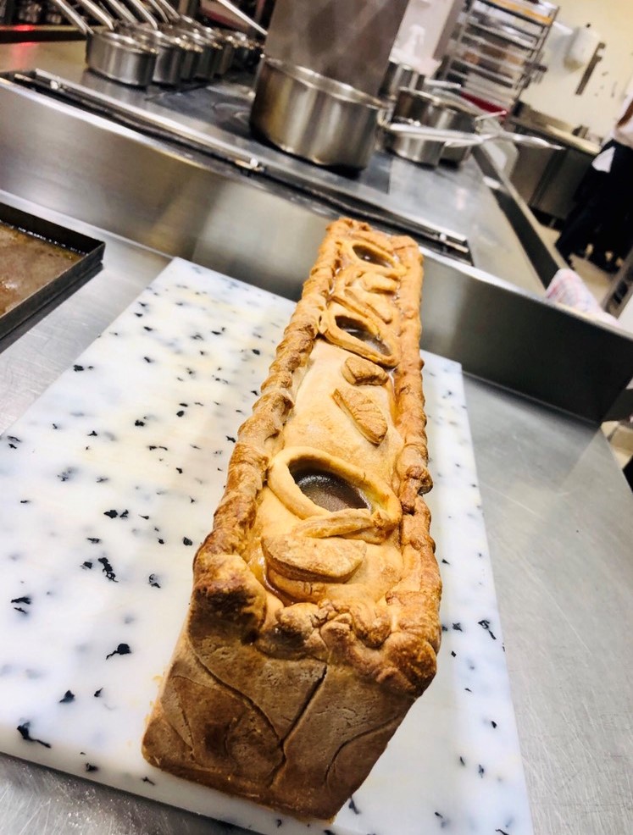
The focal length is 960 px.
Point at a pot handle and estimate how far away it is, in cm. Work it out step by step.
Position in the image: (466, 137)
Edges: (386, 129), (559, 146)
Span in the image = √((559 - 386)² + (146 - 129)²) = 174 px
Real span ≈ 32.9 cm
Depth = focal length × real span / span in the image = 960 × 32.9 / 174 = 181.5 cm
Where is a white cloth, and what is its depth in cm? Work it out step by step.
Position in the image: (576, 296)
Edges: (552, 279), (618, 326)
Span in the image = √((618 - 552)² + (326 - 279)²) = 81 px
Real span ≈ 14.8 cm
Depth = focal length × real span / span in the image = 960 × 14.8 / 81 = 175.4 cm
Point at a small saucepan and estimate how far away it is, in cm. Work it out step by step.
Position in the image: (314, 116)
Edges: (255, 87), (374, 143)
Span in the image = √((374 - 255)² + (143 - 87)²) = 132 px
Real span ≈ 23.4 cm
Depth = focal length × real span / span in the image = 960 × 23.4 / 132 = 170.2 cm
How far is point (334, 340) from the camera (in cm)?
129.2
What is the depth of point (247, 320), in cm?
154.6
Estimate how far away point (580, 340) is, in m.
1.672
